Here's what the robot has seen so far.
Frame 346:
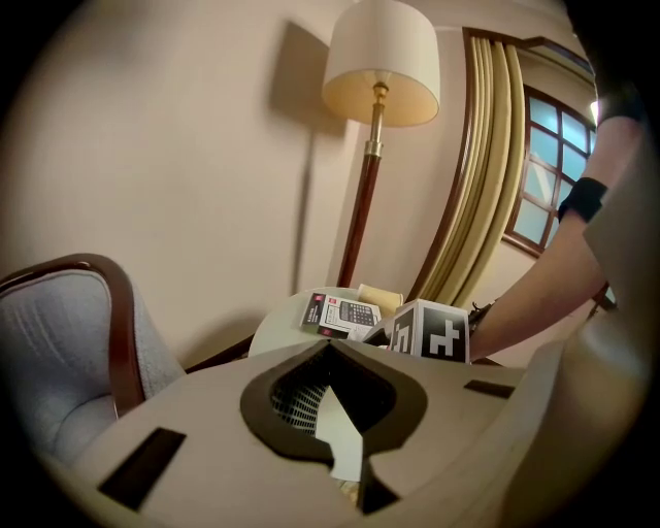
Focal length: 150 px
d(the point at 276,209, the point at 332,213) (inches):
15.8
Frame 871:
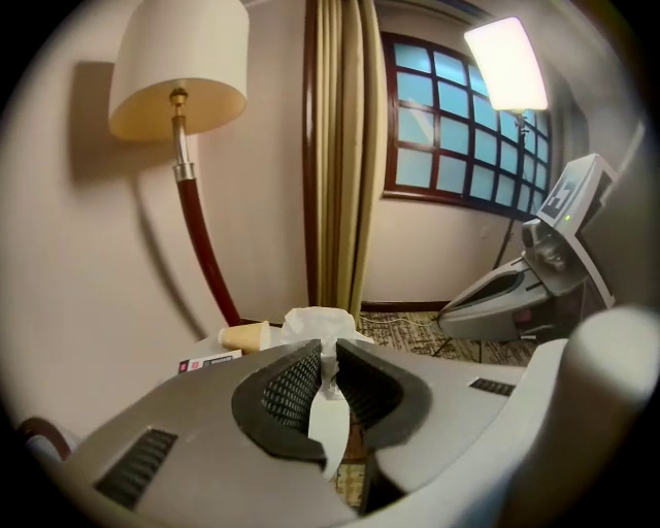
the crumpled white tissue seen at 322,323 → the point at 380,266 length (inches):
40.1
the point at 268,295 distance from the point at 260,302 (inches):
4.0
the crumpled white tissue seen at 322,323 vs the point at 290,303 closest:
crumpled white tissue seen at 322,323
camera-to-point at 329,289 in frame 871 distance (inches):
36.6
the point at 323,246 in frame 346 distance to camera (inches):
38.5
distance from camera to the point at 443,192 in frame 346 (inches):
23.9
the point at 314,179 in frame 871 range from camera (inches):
24.3
